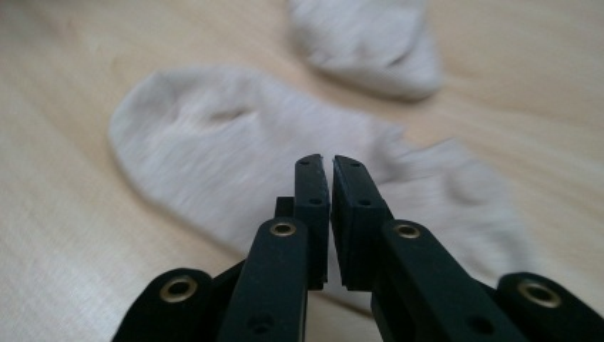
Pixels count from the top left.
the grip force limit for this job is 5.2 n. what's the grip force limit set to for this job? the grip force limit is 5.2 n.
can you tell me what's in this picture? a black gripper is held over a pale sock lying on a light wooden surface, with another pale bunched-up piece of fabric behind it.
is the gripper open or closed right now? it's closed, or very nearly, with just a thin gap between the fingertips.
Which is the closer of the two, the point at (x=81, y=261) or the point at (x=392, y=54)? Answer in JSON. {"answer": "point at (x=81, y=261)"}
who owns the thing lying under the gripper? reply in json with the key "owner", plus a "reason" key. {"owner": null, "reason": "can't tell who owns it from a photo"}
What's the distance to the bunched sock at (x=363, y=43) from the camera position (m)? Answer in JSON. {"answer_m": 0.163}
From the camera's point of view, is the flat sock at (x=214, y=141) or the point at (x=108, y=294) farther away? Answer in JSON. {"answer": "flat sock at (x=214, y=141)"}
